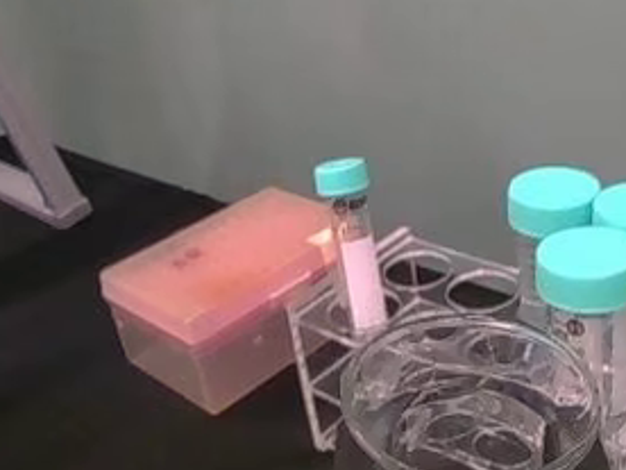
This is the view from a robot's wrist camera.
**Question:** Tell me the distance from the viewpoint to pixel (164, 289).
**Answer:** 447 mm.

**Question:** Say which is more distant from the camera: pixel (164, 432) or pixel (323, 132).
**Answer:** Pixel (323, 132).

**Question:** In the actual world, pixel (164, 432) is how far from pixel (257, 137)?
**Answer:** 674 mm.

